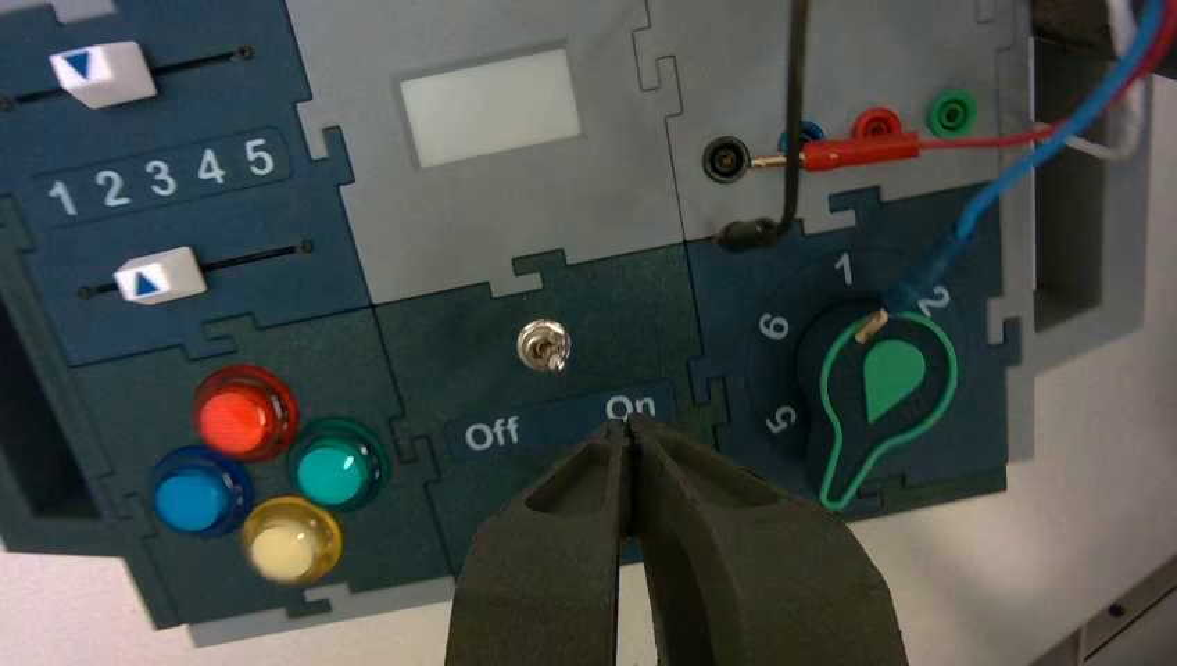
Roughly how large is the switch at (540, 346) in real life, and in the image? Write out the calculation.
True size ≈ 1.7 cm
Endpoints: (517, 346), (571, 346)
Apparent size = 571 - 517 = 54 px
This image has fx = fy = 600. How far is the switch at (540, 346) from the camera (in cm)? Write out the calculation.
Distance from the camera = focal length * true size / apparent size = 600 * 1.7 / 54 = 18.9 cm
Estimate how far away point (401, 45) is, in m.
0.172
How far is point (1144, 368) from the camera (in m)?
0.280
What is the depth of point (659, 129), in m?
0.180
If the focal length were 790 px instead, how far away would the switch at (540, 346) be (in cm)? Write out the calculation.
Distance from the camera = focal length * true size / apparent size = 790 * 1.7 / 54 = 24.9 cm
